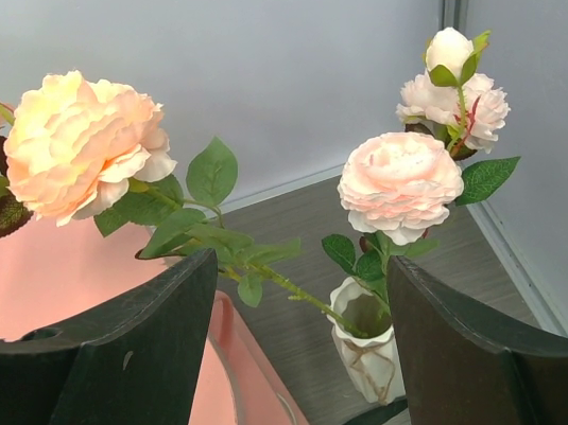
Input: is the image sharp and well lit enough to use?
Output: Yes, it's evenly lit and mostly clear, though the left flower is a bit bright.
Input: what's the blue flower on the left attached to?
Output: It's peach-pink, not blue; it's on a green leafy stem.
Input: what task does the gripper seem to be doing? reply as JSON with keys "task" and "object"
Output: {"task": "arranging flowers in a vase", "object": "flower stem"}
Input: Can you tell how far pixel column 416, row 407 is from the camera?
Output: It's roughly 10.8 cm from the lens.
